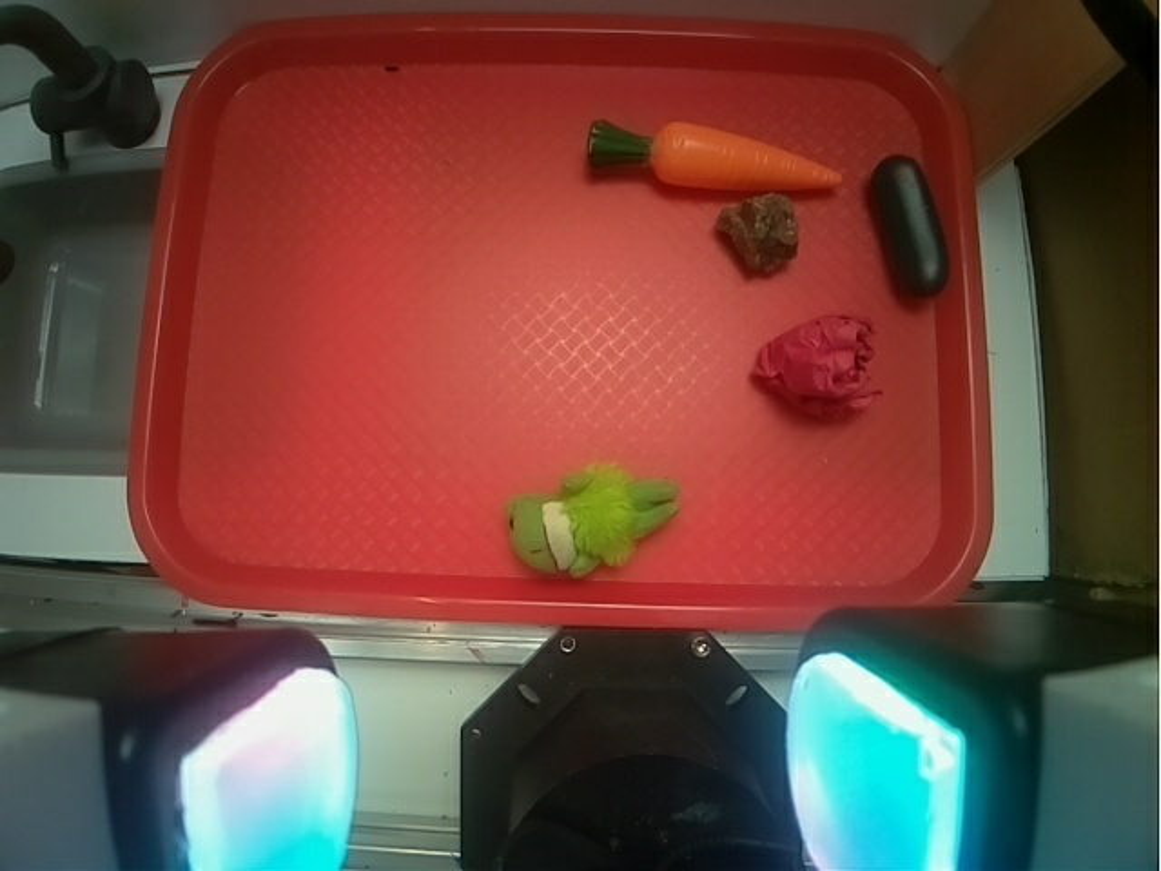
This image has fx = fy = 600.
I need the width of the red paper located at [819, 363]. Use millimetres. 52
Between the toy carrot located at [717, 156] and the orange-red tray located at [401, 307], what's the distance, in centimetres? 17.2
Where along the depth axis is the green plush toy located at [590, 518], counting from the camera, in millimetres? 255
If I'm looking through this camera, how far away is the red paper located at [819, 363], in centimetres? 25.1
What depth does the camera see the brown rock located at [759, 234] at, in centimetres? 27.4
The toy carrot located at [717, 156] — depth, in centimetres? 28.5
